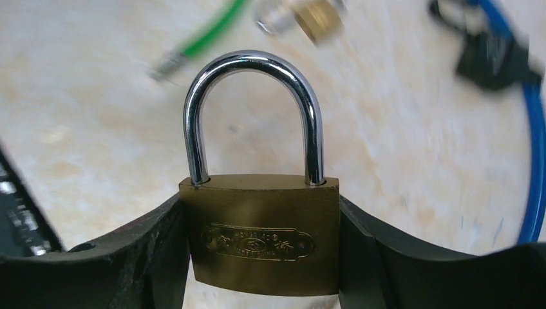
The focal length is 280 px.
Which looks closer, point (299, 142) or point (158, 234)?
point (158, 234)

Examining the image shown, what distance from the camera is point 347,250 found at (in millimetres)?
103

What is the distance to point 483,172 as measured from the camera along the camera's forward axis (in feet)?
0.891

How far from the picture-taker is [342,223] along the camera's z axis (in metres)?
0.108

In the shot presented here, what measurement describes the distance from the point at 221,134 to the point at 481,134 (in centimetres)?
25.5

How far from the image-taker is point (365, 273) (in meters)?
0.085

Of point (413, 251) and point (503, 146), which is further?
point (503, 146)

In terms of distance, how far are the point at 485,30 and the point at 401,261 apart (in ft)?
0.976

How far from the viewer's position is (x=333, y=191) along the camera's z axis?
0.348 feet

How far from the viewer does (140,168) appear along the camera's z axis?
9.20 inches

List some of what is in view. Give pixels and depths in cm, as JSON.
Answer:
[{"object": "brass padlock", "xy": [261, 237], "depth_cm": 11.0}, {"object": "steel shackle", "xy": [250, 96], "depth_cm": 25.0}]

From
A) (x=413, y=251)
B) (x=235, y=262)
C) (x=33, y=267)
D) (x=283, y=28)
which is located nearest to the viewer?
(x=33, y=267)

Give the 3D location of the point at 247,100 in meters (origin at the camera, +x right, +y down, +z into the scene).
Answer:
(-0.023, -0.050, 0.250)

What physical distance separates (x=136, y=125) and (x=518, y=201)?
0.369 metres

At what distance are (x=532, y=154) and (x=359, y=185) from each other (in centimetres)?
18.7

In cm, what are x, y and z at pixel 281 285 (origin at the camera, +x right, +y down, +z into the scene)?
(0.3, 5.3, 11.5)

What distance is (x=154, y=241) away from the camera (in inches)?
3.30

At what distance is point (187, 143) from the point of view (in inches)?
4.41
